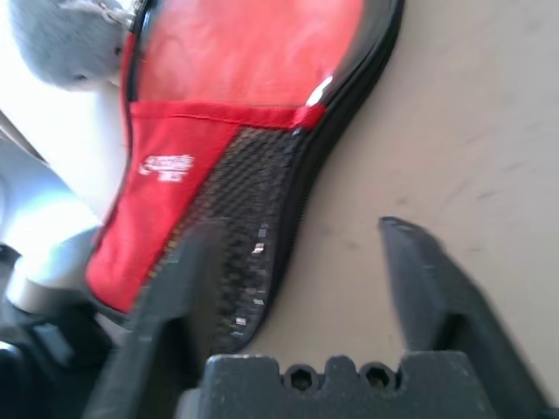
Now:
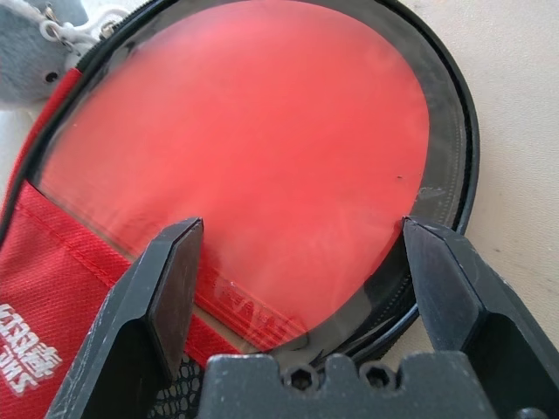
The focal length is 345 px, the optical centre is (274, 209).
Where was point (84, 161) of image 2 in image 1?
[160, 94]
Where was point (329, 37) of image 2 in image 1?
out of view
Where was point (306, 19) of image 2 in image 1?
out of view
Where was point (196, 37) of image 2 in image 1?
out of view
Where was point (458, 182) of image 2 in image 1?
out of view
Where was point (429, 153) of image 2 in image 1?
out of view
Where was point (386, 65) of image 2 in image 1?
out of view
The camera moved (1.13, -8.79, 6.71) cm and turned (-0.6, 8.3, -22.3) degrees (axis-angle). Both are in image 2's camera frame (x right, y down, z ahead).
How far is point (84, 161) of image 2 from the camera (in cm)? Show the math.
Same point in image 1: (160, 94)
Lens distortion: small
With the camera's turn undone = (160, 94) rotated by (0.6, -8.3, 22.3) degrees = (159, 38)
Parallax in y = 38 − 161 = -123 px
Pixels from centre = 38 − 209 = -171 px
Depth = (focal length × move down − pixels from centre × move ahead) / parallax = (345 × (-8.79) − (-171) × 6.71) / (-123) = (-3032.55 − (-1147.41)) / (-123) = -1885.14 / (-123) = 15.3 cm
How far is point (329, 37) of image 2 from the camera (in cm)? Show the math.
Same point in image 1: out of view, so can't triangulate
Depth ≈ 15.9 cm
